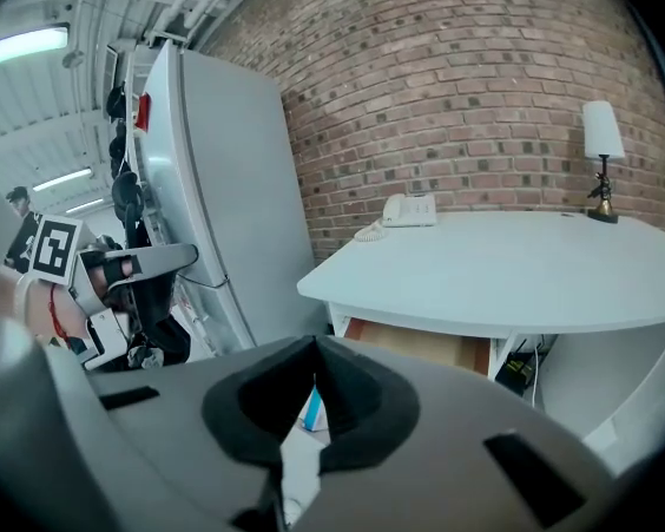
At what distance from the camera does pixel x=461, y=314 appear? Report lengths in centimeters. 18.1
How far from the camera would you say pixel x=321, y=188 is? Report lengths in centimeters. 81.4
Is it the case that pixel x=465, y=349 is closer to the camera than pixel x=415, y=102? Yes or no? Yes
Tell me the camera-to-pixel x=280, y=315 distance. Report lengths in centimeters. 73.8
